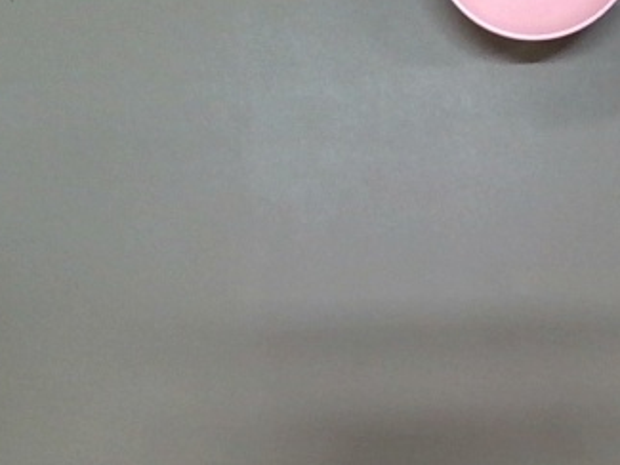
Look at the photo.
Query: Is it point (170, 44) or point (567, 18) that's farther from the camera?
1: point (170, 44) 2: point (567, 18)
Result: 1
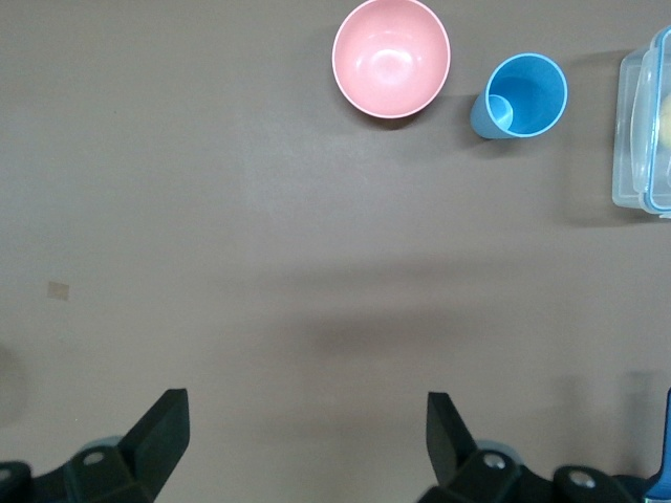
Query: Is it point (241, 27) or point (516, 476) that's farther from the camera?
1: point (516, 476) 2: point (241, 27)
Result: 2
